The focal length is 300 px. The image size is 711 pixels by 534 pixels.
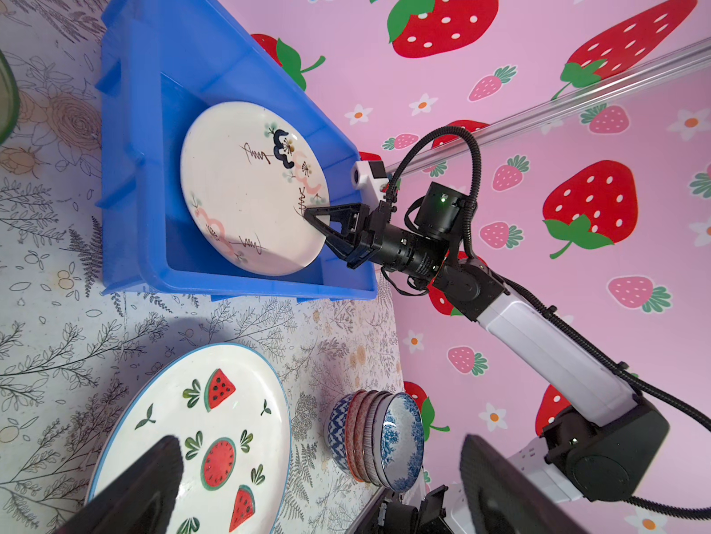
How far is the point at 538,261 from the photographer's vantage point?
0.780 meters

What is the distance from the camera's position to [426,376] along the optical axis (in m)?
0.864

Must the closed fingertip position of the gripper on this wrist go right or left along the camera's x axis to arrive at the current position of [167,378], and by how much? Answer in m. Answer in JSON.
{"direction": "left", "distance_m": 0.143}

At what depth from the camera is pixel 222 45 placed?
0.294 m

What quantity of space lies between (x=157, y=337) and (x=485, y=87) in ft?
2.558

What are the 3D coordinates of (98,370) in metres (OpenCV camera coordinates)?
(-0.199, 0.074, 0.208)

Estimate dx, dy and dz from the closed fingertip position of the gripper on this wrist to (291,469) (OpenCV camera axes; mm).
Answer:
(-74, 194, 285)

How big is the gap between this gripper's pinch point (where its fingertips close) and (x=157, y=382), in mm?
194

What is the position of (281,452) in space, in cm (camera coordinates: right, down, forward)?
(-8.7, 20.1, 32.9)

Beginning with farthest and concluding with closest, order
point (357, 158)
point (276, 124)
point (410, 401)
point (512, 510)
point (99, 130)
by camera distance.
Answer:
1. point (357, 158)
2. point (410, 401)
3. point (276, 124)
4. point (99, 130)
5. point (512, 510)

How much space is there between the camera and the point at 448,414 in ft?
2.709

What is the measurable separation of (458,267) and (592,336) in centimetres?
50.8

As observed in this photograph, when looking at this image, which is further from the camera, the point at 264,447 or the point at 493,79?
the point at 493,79

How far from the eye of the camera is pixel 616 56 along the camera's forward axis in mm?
697

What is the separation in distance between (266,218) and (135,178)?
191mm

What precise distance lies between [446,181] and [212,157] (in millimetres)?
729

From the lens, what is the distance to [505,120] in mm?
828

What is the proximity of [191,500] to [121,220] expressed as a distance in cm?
22.3

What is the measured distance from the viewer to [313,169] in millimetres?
448

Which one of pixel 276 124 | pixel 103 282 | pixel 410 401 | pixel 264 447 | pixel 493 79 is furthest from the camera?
pixel 493 79

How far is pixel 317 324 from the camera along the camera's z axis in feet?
1.614

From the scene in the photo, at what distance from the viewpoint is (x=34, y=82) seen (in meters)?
0.206

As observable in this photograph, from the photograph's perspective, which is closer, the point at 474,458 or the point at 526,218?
the point at 474,458

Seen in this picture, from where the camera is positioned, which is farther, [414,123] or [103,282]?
[414,123]

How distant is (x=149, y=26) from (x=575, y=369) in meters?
0.526

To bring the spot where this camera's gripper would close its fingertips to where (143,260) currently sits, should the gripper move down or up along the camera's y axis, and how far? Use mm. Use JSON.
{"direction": "up", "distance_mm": 59}

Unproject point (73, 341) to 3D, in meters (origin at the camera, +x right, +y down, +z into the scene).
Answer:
(-0.208, 0.051, 0.197)
